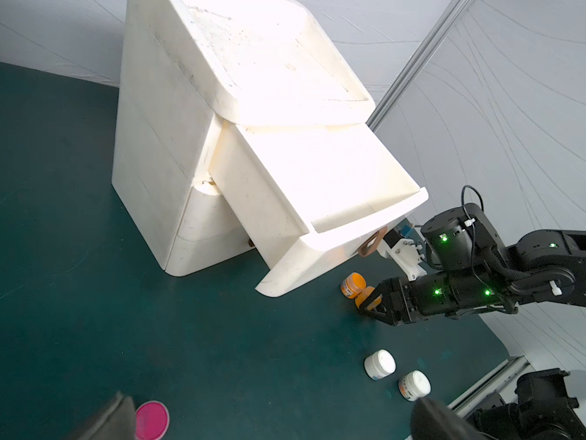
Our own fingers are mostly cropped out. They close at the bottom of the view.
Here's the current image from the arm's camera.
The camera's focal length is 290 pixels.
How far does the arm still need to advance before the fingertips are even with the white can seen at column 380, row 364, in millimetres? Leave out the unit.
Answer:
249
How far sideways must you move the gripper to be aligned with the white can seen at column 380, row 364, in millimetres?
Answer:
right 157
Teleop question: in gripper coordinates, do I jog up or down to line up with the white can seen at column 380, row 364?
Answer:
down
